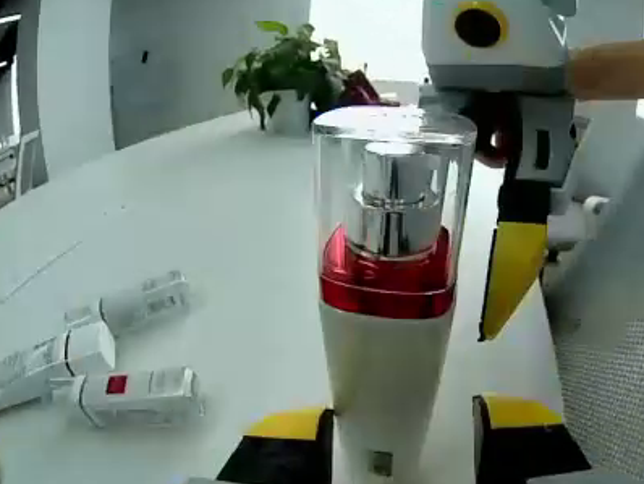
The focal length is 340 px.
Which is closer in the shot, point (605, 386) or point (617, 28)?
point (605, 386)

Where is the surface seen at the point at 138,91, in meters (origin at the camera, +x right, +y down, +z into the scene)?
(-1.872, -1.406, 2.770)

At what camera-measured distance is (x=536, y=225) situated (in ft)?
0.373

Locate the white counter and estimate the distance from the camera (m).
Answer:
[152, 258], 0.360 m

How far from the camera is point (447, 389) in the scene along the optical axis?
190mm

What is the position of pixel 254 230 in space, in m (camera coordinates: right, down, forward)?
(-0.081, -0.013, 0.406)

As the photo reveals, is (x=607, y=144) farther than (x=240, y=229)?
Yes

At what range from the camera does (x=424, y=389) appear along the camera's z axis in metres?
0.096

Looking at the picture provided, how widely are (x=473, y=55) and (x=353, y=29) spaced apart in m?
2.406

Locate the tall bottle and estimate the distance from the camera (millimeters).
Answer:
(385,322), 85 millimeters

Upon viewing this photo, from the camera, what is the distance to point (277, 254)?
351 mm

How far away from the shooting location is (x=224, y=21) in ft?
7.571

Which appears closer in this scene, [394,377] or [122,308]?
[394,377]

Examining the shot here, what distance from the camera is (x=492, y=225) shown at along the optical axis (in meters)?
0.386

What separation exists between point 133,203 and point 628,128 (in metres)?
2.272

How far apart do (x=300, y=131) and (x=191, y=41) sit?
232.3cm

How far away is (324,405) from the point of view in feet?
0.626

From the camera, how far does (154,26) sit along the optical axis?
8.069 ft

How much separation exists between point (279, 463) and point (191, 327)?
0.203 meters
